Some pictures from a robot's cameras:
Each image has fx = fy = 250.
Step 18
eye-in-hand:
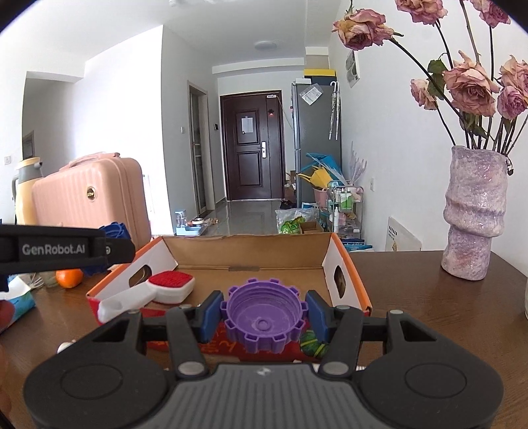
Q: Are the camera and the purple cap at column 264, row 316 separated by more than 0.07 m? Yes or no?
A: Yes
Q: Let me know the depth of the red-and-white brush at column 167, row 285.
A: Approximately 0.289 m.
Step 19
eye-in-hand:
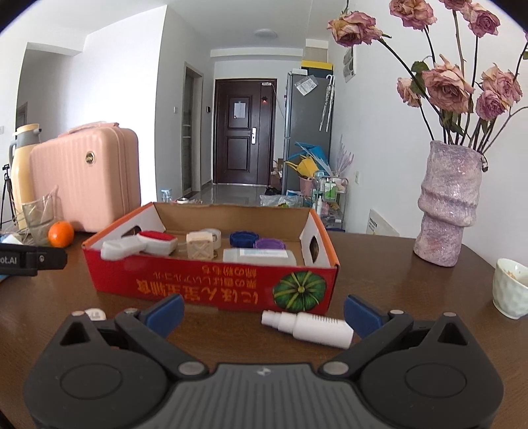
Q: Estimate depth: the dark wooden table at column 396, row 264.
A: Close to 0.415 m.
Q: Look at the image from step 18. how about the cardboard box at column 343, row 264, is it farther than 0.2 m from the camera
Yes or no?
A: Yes
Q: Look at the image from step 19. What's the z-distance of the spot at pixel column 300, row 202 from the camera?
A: Estimated at 2.634 m.
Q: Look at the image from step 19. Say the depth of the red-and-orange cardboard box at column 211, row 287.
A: Around 0.271 m.
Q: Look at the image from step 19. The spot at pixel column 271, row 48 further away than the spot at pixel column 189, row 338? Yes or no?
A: Yes
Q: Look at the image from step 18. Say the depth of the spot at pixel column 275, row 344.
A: That's 0.116 m.
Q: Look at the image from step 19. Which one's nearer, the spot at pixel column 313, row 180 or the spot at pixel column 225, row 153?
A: The spot at pixel column 313, row 180 is closer to the camera.
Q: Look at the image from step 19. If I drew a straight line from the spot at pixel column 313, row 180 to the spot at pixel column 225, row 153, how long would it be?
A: About 2.821 m apart.
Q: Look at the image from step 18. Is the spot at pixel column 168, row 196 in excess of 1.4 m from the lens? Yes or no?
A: Yes
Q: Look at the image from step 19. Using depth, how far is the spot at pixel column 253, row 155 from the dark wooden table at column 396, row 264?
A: About 4.449 m, straight-line.
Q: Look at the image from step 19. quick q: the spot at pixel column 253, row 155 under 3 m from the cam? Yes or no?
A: No
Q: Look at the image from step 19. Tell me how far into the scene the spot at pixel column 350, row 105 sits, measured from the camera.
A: Roughly 1.832 m from the viewpoint.
